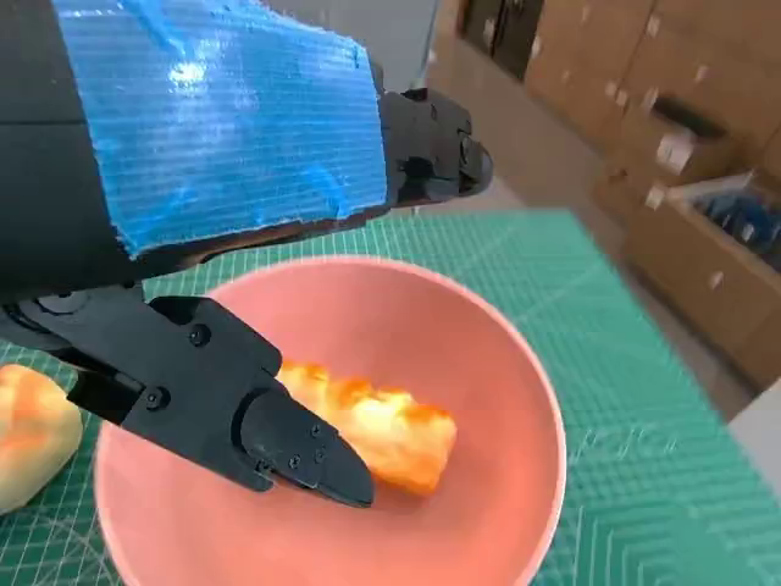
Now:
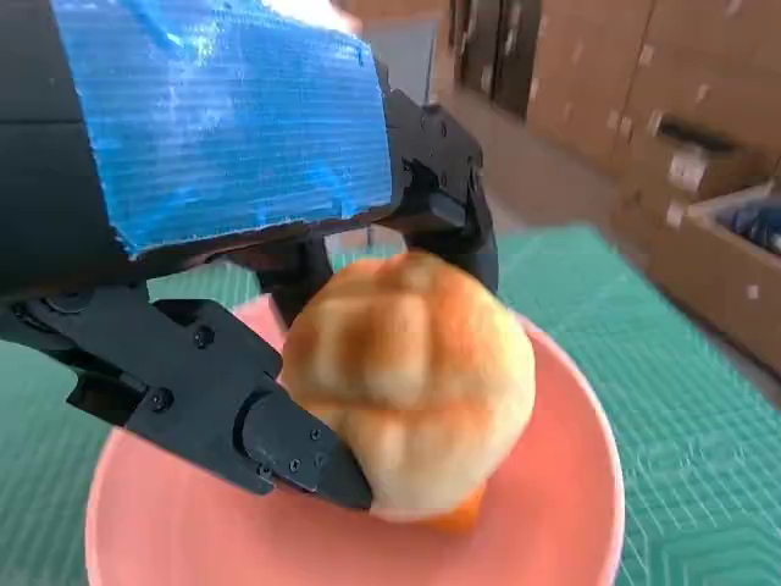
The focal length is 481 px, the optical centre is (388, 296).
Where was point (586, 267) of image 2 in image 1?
[562, 254]
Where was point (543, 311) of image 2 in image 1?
[517, 295]
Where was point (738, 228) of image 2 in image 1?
[713, 215]
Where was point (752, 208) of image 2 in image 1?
[730, 196]
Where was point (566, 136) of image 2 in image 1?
[562, 102]
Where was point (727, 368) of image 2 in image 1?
[676, 363]
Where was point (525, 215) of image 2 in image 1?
[511, 180]
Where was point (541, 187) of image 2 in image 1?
[530, 153]
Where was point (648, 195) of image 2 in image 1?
[633, 173]
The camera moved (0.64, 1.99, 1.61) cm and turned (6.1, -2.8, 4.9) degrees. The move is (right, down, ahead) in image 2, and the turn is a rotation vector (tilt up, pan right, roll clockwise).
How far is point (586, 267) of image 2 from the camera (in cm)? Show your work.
Same point in image 1: (562, 254)
Lens distortion: small
With the camera's turn undone = (562, 254) rotated by (-6.1, 2.8, -4.9) degrees = (586, 289)
Disparity in y = 289 - 267 = 22 px
Pixels from centre = 289 - 296 = -7 px
Depth = (focal length * move down - pixels from centre * move ahead) / disparity = (481 * 1.99 - (-7) * 1.61) / 22 = (957.19 - (-11.27)) / 22 = 968.46 / 22 = 44.0 cm
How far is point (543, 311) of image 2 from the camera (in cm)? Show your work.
Same point in image 1: (517, 295)
Lens distortion: small
With the camera's turn undone = (517, 295) rotated by (-6.1, 2.8, -4.9) degrees = (545, 334)
Disparity in y = 334 - 311 = 23 px
Pixels from centre = 334 - 296 = 38 px
Depth = (focal length * move down - pixels from centre * move ahead) / disparity = (481 * 1.99 - 38 * 1.61) / 23 = (957.19 - 61.18) / 23 = 896.01 / 23 = 39.0 cm
